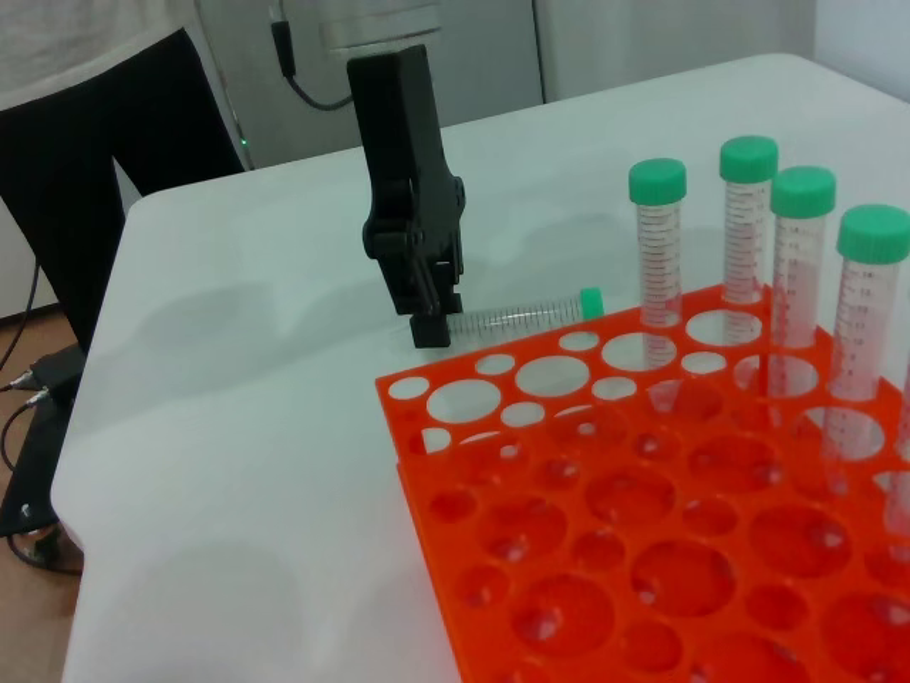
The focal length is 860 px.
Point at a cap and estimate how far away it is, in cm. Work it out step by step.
Location: (656, 178)
Opposite edges: (629, 182), (686, 182)
Size in the image = 686 - 629 = 57 px
True size ≈ 2.2 cm
Distance = focal length × true size / size in the image = 860 × 2.2 / 57 = 33.2 cm
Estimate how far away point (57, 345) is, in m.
2.349
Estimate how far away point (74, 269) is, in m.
1.372
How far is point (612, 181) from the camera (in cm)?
65.7
